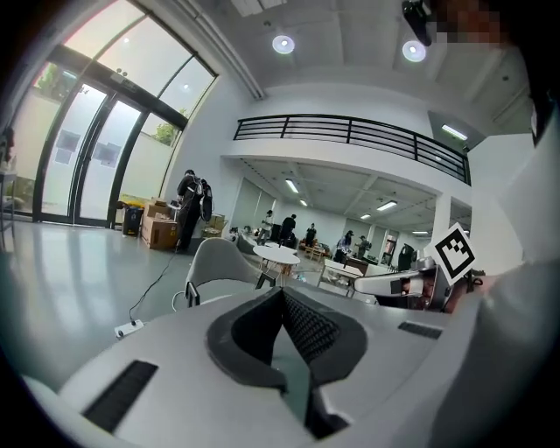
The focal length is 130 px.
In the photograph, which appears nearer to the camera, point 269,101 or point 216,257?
point 216,257

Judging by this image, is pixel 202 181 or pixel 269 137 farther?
pixel 269 137

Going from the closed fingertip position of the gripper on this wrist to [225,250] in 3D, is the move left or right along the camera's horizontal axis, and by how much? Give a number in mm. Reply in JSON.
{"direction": "left", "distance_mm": 361}

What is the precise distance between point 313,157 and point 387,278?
2.65 metres

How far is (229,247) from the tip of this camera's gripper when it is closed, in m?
0.81

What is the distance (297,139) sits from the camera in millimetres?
2483

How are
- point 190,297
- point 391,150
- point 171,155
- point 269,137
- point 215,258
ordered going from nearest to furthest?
point 190,297 < point 215,258 < point 391,150 < point 171,155 < point 269,137

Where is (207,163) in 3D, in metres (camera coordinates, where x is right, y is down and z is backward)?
(-1.820, -1.533, -2.948)

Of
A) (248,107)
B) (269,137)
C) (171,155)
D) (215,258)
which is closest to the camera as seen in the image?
(215,258)

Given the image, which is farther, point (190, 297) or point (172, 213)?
point (172, 213)

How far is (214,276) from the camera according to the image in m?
0.74

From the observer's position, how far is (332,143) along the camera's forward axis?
2232 millimetres

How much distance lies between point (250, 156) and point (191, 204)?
1.83 m

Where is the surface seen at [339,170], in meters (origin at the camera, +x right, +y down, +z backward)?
(1.426, -1.278, -2.885)

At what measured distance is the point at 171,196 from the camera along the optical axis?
2.33 m

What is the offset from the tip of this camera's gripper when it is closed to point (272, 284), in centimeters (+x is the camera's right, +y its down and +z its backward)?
(-5.1, 33.1, -67.0)

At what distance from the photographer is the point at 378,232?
191.36 inches

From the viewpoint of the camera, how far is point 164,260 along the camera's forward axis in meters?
1.54

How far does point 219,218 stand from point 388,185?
4378 mm

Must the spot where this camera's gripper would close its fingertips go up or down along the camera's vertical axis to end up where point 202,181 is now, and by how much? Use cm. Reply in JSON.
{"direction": "up", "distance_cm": 79.3}

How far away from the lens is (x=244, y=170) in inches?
169.21

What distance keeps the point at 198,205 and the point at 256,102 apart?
3.76 meters

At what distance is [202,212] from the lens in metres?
2.09

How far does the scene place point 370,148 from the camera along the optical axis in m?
1.97

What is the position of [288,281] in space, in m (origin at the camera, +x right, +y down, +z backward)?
(0.157, 1.037, -2.241)

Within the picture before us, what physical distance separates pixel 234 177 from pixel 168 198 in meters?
2.15

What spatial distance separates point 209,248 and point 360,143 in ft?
10.28
